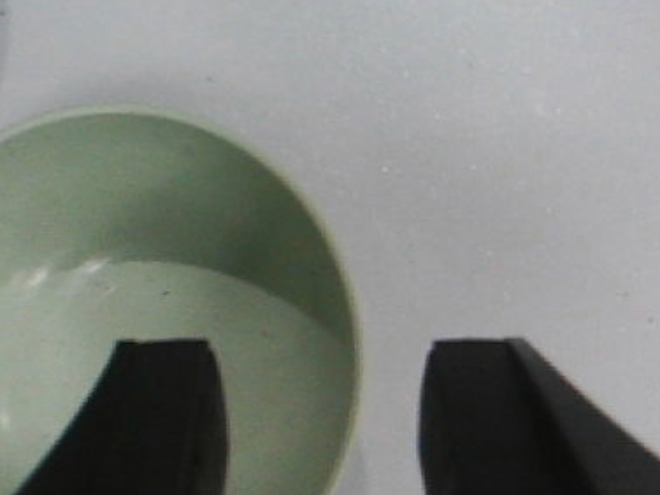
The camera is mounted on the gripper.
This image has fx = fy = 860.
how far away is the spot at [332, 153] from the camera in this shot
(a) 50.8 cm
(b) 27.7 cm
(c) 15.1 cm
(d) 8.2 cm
b
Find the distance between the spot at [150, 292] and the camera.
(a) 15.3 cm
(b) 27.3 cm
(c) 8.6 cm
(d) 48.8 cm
b
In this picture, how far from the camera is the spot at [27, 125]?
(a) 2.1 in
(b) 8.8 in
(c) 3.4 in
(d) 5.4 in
b
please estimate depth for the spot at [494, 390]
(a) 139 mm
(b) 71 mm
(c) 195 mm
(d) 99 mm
d
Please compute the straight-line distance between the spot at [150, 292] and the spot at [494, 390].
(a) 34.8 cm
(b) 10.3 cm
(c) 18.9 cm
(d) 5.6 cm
c
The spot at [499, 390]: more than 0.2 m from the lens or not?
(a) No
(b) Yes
a
